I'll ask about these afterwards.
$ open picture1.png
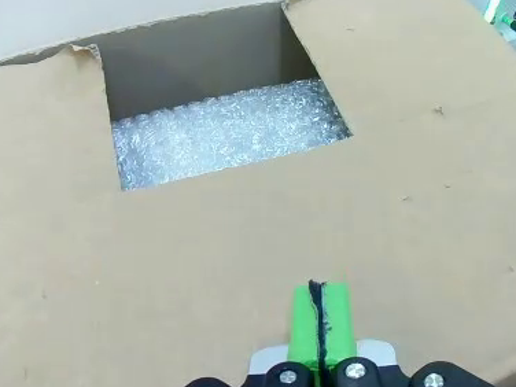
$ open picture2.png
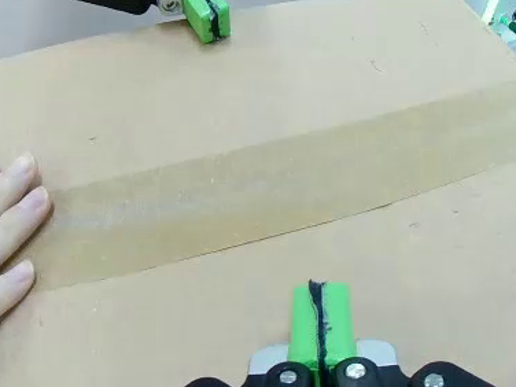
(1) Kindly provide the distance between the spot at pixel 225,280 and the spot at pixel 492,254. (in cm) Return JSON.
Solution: {"answer_cm": 9.8}
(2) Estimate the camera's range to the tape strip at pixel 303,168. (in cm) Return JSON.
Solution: {"answer_cm": 19.7}
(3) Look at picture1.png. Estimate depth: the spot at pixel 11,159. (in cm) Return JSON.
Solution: {"answer_cm": 21.5}
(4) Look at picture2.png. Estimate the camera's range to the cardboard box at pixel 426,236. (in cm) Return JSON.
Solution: {"answer_cm": 17.6}
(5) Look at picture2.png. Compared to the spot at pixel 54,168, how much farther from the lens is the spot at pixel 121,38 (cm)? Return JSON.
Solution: {"answer_cm": 5.6}
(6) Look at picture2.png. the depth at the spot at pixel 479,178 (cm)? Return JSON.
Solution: {"answer_cm": 19.1}
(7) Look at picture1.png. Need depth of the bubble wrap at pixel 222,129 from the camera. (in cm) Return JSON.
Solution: {"answer_cm": 25.5}
